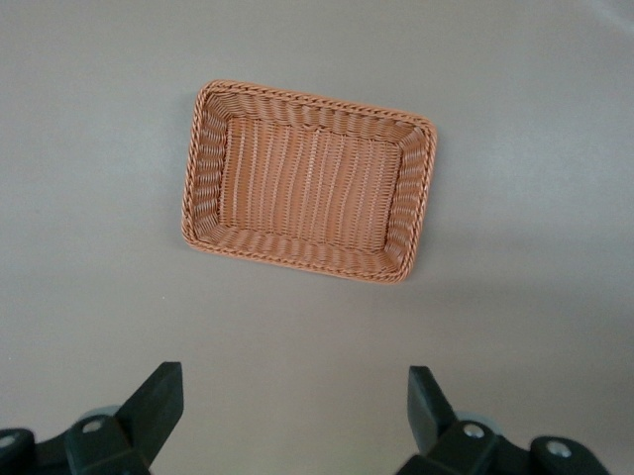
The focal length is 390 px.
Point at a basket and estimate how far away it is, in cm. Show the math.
Position in the image: (307, 182)
Opposite edges: (189, 160), (425, 204)
Span in the image = √((425 − 189)² + (204 − 160)²) = 240 px
Actual span ≈ 34.3 cm
Distance from the camera = focal length × actual span / span in the image = 390 × 34.3 / 240 = 55.7 cm
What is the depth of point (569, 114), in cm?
58.8
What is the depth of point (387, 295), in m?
0.630
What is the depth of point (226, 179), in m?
0.606
